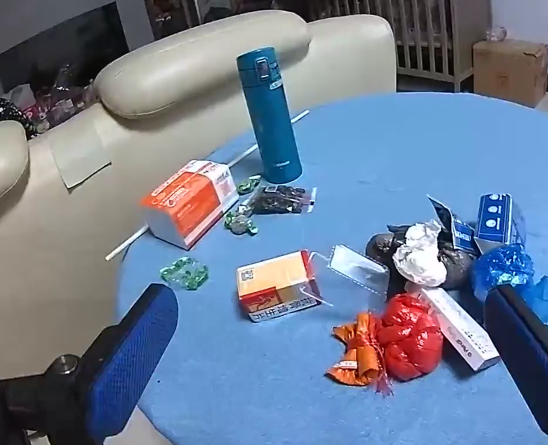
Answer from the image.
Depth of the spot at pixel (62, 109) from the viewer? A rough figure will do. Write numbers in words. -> two hundred forty-two centimetres
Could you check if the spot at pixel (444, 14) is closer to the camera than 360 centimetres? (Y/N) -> Y
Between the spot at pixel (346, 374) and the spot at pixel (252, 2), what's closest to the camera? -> the spot at pixel (346, 374)
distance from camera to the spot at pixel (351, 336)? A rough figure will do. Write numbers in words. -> thirty-three centimetres
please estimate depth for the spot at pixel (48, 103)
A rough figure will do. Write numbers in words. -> two hundred thirty-six centimetres
